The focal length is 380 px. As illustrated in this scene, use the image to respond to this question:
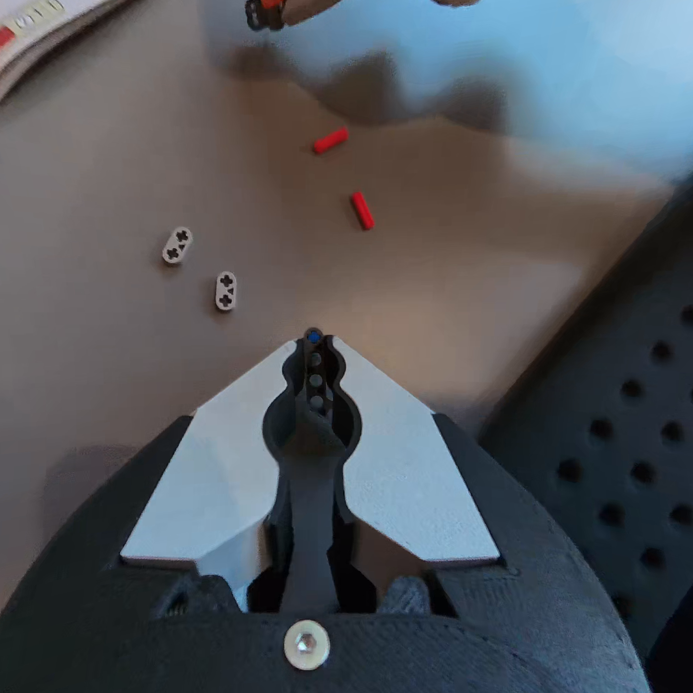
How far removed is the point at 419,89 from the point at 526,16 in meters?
0.073

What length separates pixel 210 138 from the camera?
0.164 metres

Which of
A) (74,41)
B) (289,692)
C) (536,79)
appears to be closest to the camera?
(289,692)

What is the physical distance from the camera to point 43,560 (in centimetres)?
5.8

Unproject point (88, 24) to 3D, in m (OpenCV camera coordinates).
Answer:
(-0.107, -0.132, 0.162)

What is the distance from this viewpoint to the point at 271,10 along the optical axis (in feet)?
0.532

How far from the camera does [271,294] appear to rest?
158mm

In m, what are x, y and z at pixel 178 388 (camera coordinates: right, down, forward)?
(-0.065, 0.016, 0.143)

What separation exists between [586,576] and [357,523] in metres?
0.037

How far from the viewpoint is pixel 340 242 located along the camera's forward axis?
0.168 m

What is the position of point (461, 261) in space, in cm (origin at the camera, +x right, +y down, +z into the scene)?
(5.0, -3.7, 17.9)

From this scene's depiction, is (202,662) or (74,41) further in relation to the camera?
(74,41)

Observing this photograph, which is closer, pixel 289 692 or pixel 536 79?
pixel 289 692

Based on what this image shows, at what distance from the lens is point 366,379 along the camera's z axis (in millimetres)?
109

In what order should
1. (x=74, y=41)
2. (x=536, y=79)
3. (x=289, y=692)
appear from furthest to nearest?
(x=536, y=79), (x=74, y=41), (x=289, y=692)

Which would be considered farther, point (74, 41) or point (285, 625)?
point (74, 41)

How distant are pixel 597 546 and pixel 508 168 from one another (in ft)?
0.538

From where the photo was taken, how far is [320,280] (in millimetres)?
163

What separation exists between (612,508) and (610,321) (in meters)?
0.073

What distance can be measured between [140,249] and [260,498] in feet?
0.401

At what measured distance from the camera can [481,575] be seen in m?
0.061

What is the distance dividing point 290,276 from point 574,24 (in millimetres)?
197

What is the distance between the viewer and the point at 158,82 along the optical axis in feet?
0.538
